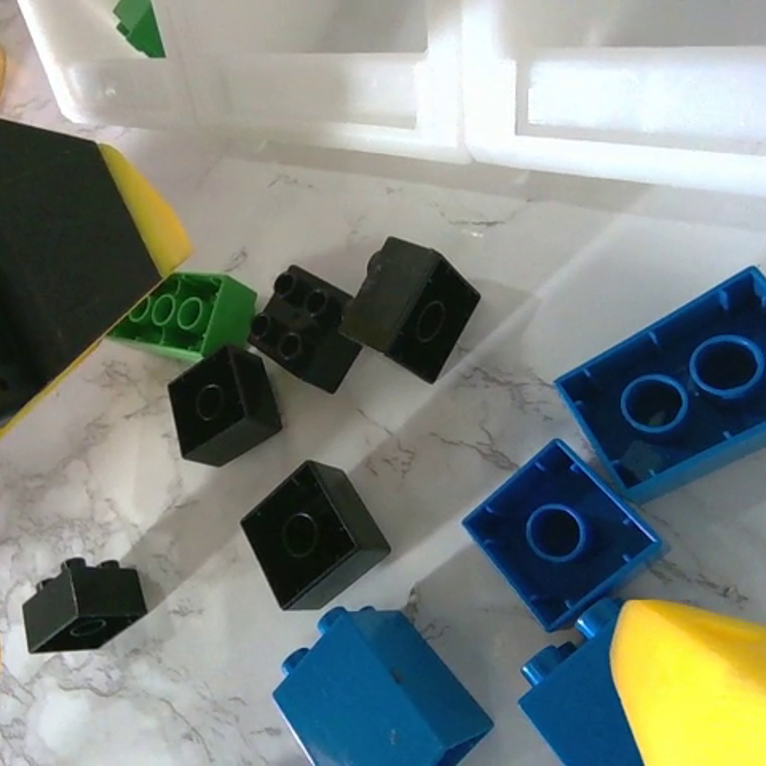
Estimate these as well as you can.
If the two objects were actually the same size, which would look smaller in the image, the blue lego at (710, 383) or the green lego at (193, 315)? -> The green lego.
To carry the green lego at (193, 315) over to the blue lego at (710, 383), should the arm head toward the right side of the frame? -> Yes.
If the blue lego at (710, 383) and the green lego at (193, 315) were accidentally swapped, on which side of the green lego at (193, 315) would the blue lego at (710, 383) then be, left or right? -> Left.
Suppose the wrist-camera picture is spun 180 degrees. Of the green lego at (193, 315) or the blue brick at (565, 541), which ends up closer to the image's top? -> The blue brick.
